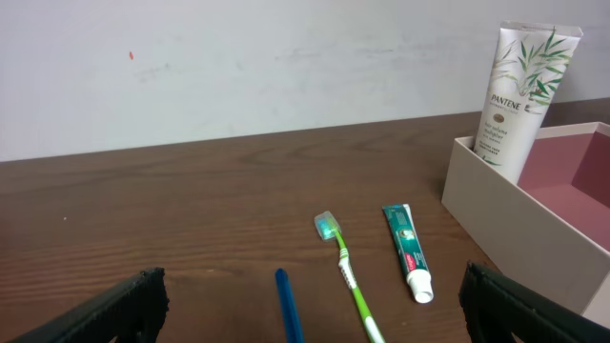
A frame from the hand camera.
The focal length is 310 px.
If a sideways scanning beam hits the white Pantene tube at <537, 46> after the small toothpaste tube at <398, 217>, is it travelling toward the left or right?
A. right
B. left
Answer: A. right
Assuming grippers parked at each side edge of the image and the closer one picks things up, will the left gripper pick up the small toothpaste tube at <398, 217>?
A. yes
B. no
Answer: B. no
